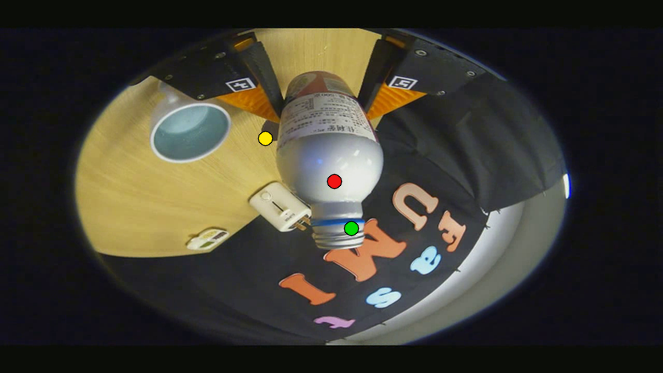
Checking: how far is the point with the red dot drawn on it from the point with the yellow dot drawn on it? 265 millimeters
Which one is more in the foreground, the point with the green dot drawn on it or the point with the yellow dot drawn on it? The point with the green dot drawn on it
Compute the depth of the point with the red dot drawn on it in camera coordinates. 85 millimeters
